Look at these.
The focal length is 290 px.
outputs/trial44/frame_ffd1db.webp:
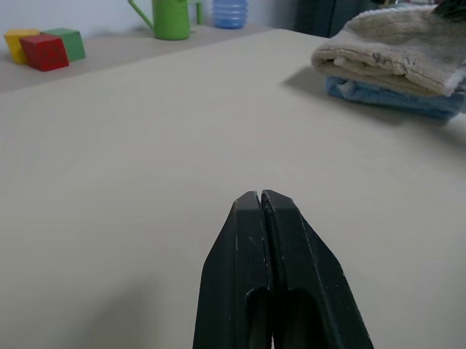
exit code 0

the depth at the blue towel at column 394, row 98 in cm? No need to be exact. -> 33cm
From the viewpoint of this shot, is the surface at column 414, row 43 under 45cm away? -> yes
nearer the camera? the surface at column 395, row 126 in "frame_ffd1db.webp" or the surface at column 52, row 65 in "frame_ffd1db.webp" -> the surface at column 395, row 126 in "frame_ffd1db.webp"
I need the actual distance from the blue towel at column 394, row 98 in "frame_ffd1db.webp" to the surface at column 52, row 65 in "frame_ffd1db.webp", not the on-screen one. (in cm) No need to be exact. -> 45cm
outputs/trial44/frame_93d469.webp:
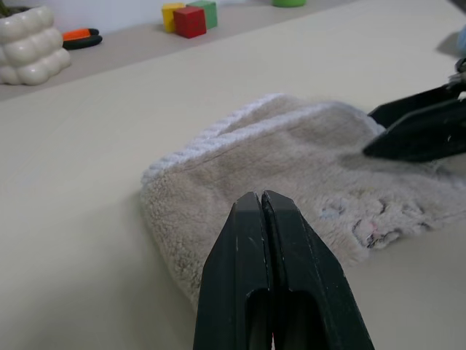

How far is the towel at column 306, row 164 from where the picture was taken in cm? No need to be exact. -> 18cm
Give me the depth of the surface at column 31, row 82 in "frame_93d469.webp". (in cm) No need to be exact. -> 37cm
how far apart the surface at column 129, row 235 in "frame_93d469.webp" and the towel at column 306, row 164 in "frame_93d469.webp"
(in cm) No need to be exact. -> 11cm
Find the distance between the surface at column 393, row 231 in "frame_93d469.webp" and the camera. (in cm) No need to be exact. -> 14cm
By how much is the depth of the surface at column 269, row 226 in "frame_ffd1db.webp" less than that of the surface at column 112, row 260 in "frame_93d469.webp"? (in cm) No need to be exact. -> 8cm
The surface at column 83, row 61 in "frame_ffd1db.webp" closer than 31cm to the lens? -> no
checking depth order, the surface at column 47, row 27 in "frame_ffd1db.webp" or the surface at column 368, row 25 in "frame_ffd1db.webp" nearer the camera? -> the surface at column 368, row 25 in "frame_ffd1db.webp"
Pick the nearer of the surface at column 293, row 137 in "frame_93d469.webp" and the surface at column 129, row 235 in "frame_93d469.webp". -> the surface at column 129, row 235 in "frame_93d469.webp"
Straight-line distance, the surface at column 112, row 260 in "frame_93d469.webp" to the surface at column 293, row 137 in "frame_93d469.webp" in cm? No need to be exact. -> 13cm
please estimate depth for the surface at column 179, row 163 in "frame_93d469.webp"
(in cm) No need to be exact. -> 17cm
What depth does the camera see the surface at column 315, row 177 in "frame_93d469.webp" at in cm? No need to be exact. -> 17cm
